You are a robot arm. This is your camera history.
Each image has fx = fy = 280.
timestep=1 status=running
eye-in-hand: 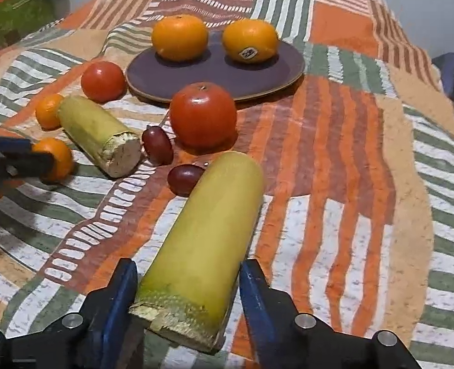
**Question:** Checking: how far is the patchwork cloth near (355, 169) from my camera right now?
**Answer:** About 7.7 inches

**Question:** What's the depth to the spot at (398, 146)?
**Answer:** About 8.8 inches

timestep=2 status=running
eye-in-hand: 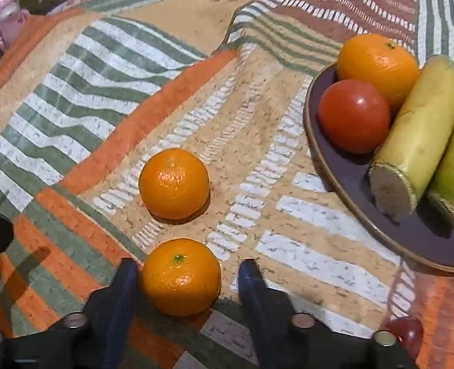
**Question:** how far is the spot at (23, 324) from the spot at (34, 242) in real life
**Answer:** About 1.8 inches

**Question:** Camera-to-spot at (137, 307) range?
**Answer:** About 4.5 inches

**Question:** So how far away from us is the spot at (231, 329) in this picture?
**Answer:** About 4.4 inches

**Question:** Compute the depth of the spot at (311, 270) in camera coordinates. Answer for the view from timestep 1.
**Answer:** About 5.8 inches

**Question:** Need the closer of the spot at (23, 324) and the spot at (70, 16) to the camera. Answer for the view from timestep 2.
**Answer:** The spot at (23, 324)

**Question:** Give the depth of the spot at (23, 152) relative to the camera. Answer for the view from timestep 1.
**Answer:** About 5.5 inches

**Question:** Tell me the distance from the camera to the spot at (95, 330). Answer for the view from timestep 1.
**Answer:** About 2.7 inches

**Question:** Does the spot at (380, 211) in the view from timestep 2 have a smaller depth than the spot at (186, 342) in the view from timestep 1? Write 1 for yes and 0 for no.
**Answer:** 0

